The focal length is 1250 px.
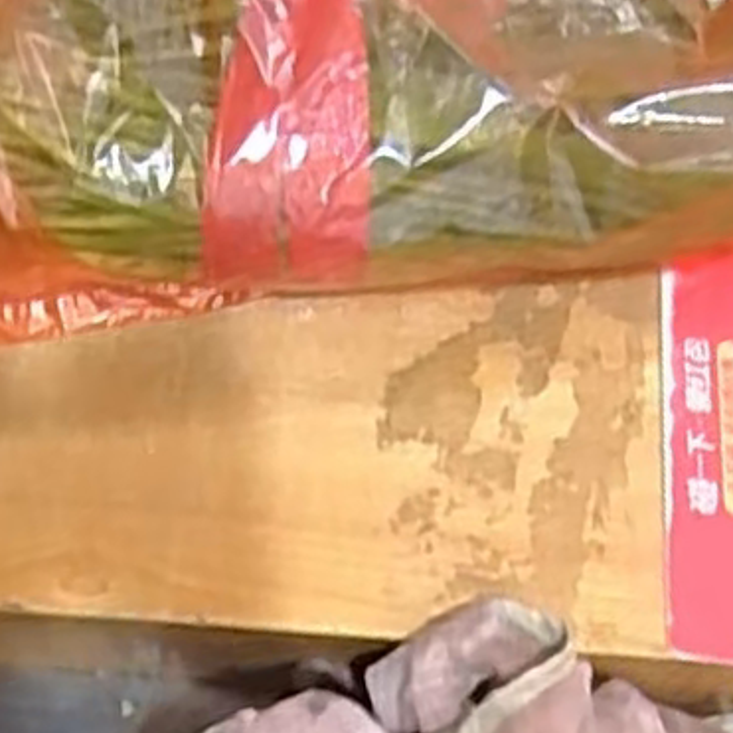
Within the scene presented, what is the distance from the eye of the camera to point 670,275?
0.454 meters

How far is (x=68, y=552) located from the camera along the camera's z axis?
1.399 ft

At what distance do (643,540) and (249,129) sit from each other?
18.6 centimetres

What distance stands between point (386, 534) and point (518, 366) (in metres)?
0.075

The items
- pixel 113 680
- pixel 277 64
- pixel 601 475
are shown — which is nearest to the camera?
pixel 277 64

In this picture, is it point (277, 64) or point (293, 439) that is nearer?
point (277, 64)

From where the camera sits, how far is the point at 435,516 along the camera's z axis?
42.6 centimetres

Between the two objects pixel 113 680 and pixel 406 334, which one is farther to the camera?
pixel 113 680

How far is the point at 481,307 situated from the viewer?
455mm

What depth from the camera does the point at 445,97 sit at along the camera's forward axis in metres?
0.390

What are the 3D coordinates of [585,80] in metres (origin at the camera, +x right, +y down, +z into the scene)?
(0.078, -0.101, 0.431)

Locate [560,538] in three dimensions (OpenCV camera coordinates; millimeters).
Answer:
(64, 56, 423)

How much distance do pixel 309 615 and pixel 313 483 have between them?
43mm

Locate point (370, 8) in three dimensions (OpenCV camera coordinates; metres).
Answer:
(0.001, -0.115, 0.392)

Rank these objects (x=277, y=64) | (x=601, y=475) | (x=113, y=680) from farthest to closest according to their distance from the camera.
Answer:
(x=113, y=680), (x=601, y=475), (x=277, y=64)

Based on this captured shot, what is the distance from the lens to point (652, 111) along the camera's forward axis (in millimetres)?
406

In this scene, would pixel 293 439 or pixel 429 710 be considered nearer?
pixel 429 710

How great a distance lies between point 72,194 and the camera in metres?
0.386

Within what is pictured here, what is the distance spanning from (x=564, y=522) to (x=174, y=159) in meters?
0.175

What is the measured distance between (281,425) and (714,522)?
0.489 ft

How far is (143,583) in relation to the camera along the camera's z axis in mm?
422

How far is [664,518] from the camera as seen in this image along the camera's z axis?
424 mm

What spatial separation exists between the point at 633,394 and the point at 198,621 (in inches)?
6.48
